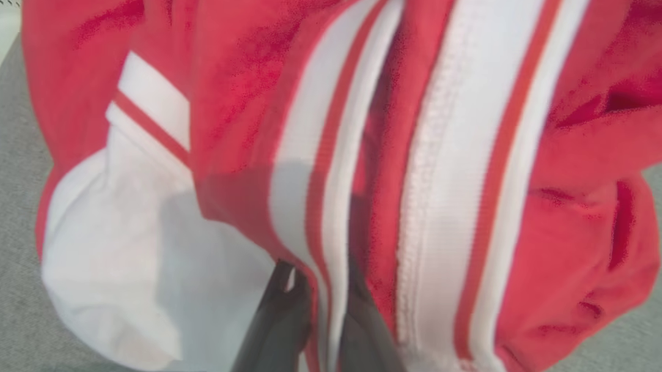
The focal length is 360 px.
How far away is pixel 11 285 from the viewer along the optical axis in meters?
0.124

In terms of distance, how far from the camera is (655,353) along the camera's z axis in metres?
0.167

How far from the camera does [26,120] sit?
13.3 cm

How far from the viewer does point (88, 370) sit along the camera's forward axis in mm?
122

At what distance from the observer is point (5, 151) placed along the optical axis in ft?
0.430

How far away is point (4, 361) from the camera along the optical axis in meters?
0.119

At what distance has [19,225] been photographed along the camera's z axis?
0.419 feet

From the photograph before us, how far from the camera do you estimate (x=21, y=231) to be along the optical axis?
12.7cm
